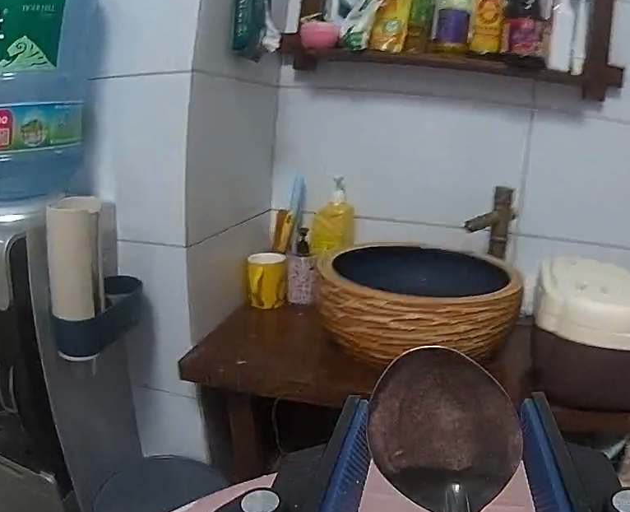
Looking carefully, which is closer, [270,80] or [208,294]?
[208,294]

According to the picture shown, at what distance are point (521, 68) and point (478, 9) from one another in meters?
0.162

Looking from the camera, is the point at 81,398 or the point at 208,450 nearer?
the point at 81,398

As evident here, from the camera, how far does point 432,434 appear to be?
113mm

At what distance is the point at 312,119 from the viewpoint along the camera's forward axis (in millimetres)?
1190

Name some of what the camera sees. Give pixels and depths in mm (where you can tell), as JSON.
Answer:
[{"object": "dull metal spoon", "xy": [446, 434], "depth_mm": 112}, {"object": "water dispenser", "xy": [8, 304]}]

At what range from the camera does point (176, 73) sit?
32.38 inches

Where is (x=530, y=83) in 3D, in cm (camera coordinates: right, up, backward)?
(47.0, 40.2, -102.8)

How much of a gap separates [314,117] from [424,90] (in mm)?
269

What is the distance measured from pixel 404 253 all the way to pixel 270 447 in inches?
19.57

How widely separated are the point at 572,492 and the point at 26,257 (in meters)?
0.792

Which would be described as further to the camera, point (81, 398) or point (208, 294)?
point (208, 294)

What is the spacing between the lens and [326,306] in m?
0.882

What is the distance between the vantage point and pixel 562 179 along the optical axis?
41.57 inches

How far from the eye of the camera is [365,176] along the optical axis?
1.184 metres

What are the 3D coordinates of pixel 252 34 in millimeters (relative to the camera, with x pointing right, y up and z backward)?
(-138, 414, -896)

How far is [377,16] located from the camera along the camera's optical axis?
1.012 m

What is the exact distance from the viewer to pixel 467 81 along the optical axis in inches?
42.08
